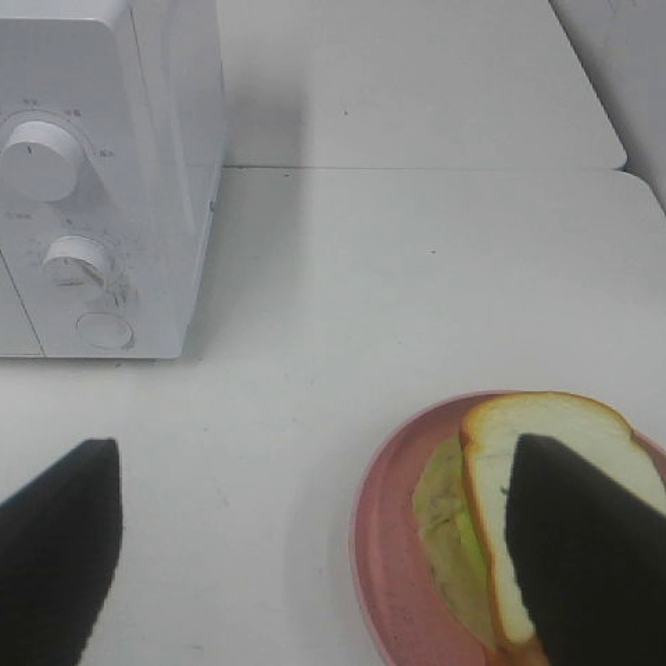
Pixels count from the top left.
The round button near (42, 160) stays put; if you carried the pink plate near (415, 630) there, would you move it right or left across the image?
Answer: Left
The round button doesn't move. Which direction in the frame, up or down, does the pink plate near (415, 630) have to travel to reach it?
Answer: Up
